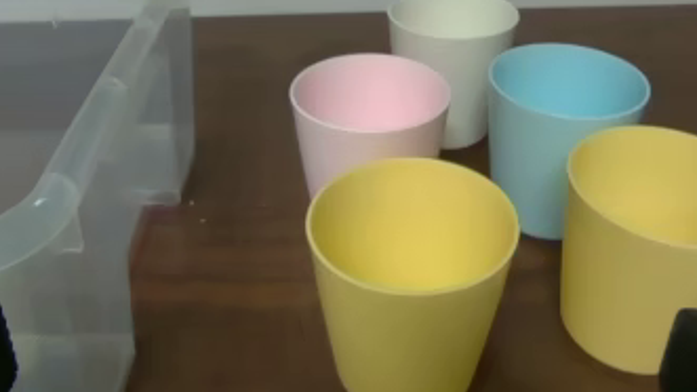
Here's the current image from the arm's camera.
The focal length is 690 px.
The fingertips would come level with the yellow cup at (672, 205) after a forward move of 18 centimeters.
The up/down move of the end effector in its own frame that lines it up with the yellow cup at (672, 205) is 9 centimeters down.
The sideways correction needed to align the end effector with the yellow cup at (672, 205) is 15 centimeters to the right.
